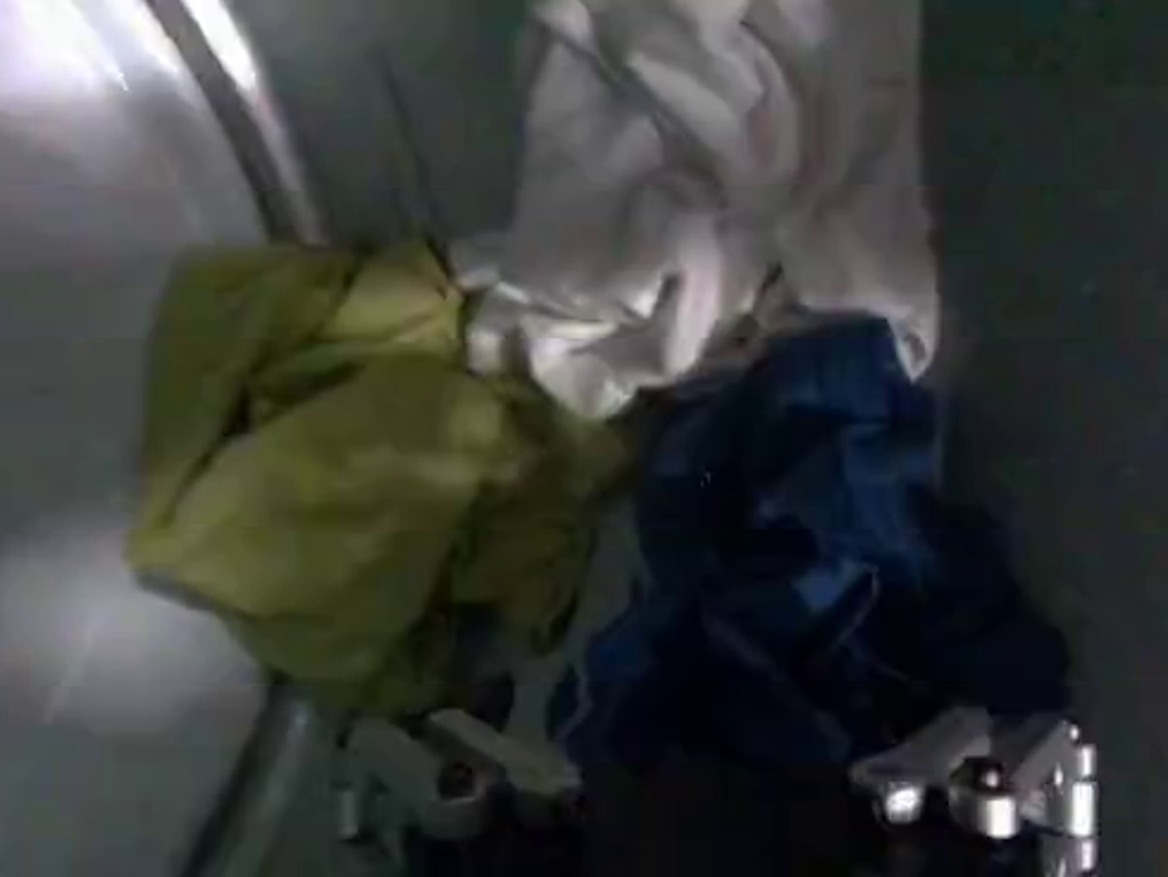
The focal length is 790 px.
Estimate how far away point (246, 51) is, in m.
0.385
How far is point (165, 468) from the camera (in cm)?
38.8
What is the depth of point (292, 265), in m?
0.414
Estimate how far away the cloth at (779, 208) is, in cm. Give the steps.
True span: about 16.8 cm
Edge pixels: (516, 208), (923, 208)
Span in the image = 923 - 516 = 407 px
Distance from the camera = focal length * true span / span in the image = 790 * 16.8 / 407 = 32.6 cm
